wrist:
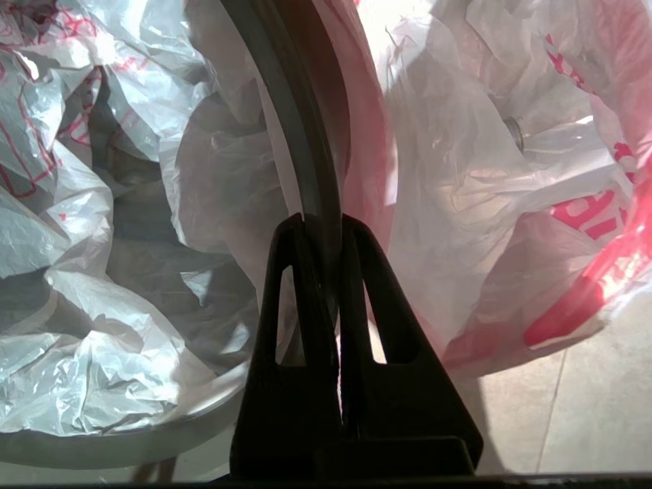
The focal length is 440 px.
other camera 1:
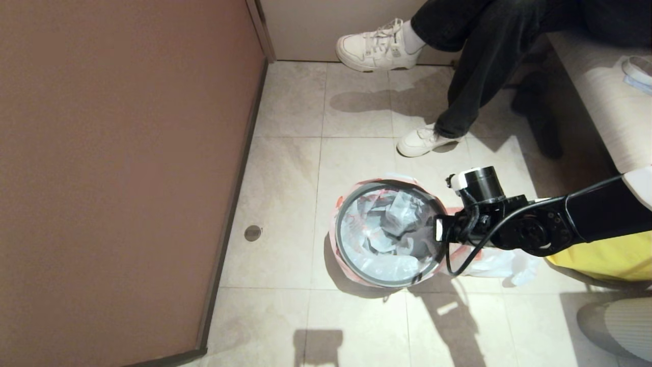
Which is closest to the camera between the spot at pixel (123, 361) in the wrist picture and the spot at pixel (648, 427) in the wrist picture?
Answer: The spot at pixel (123, 361) in the wrist picture.
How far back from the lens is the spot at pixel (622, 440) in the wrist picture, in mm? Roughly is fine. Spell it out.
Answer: Five hundred eighty-two millimetres.
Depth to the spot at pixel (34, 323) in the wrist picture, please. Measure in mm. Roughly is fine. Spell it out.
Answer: One hundred ninety-three millimetres.
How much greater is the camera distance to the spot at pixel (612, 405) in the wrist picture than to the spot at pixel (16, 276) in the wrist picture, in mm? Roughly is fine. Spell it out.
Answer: Three hundred fifty-three millimetres.
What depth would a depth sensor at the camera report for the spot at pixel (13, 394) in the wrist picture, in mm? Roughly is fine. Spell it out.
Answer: One hundred seventy-eight millimetres.
